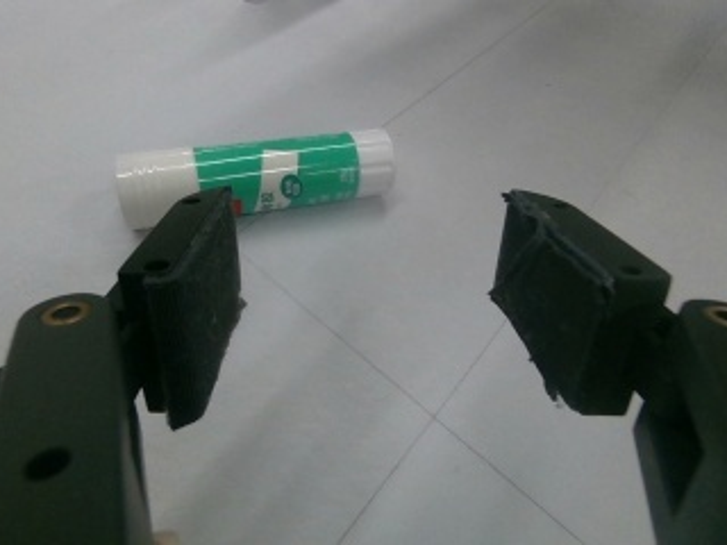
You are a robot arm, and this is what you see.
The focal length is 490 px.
The camera sees the glue stick near column 255, row 175 at a depth of 17 centimetres.
The camera sees the surface at column 491, row 185 at a depth of 21 centimetres.
The camera sees the surface at column 585, row 316 at a depth of 8 centimetres.
The camera sees the surface at column 323, row 44 at a depth of 25 centimetres.
The camera sees the surface at column 535, row 89 at a depth of 26 centimetres.
The camera sees the surface at column 716, row 203 at a depth of 23 centimetres.
